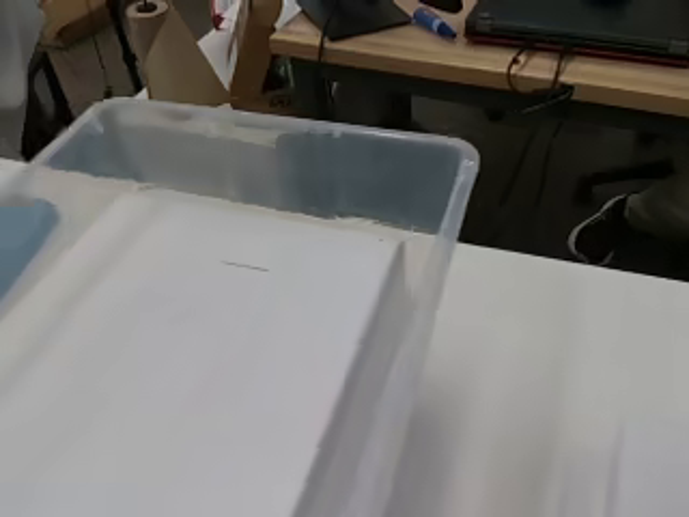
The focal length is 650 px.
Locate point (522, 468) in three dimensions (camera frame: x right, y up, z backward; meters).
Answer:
(0.126, -0.152, -0.476)

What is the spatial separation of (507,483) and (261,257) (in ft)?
0.780

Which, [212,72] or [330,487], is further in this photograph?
[212,72]

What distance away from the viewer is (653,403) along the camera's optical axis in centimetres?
50.7

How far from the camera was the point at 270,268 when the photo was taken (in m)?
0.418

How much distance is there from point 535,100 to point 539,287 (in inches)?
21.87

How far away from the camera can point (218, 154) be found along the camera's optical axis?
18.97 inches

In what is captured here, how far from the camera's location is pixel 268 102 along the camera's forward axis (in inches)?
52.71

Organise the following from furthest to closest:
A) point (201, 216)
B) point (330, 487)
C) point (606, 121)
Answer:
1. point (606, 121)
2. point (201, 216)
3. point (330, 487)

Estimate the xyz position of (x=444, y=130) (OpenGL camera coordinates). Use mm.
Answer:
(319, 423, -2155)

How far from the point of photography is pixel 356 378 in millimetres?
362

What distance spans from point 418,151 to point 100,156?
0.240 m

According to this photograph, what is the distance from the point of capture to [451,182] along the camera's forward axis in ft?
1.414

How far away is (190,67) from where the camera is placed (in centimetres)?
134.3

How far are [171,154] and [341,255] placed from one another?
0.166 metres

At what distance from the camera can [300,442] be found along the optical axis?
0.329m

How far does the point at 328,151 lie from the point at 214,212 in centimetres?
9.2

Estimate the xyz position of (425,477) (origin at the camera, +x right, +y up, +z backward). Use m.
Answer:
(0.056, -0.159, -0.476)

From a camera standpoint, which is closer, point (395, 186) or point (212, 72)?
point (395, 186)

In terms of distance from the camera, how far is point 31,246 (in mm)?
442

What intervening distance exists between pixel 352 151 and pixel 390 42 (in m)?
0.761

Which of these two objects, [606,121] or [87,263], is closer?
[87,263]

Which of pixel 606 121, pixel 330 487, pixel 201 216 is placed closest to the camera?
pixel 330 487
